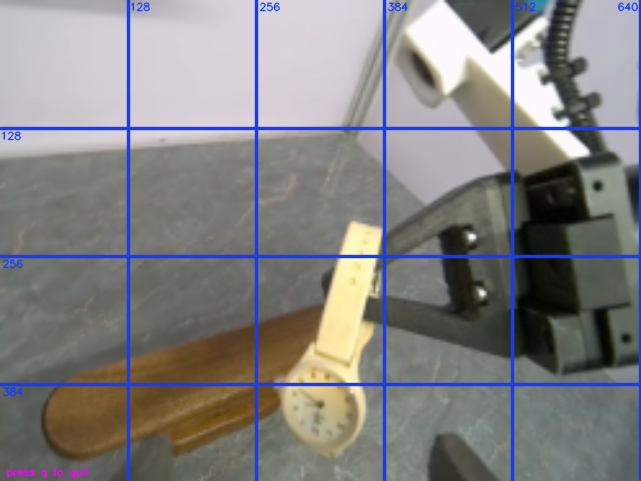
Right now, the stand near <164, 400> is 8.0 inches from the gripper tips.
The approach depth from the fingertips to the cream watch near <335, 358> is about 2.0 inches.
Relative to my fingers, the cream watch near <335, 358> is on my right.
